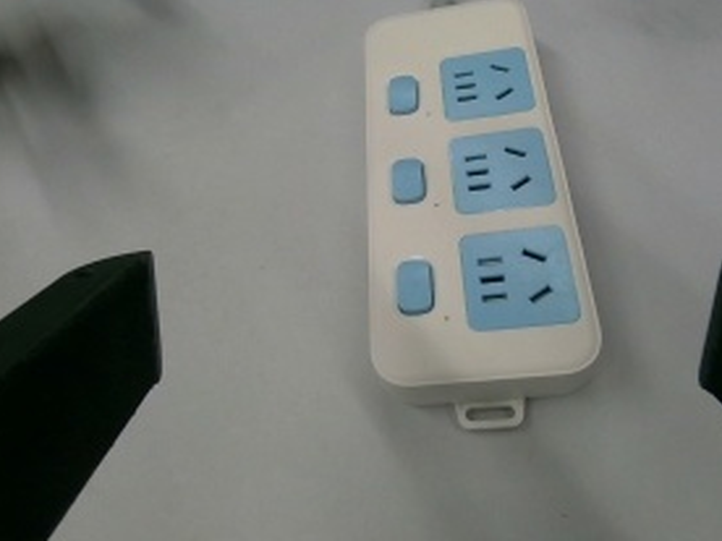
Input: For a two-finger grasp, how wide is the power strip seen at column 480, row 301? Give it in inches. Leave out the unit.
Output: 2.7
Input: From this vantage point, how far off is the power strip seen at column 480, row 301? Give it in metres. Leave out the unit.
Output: 0.180
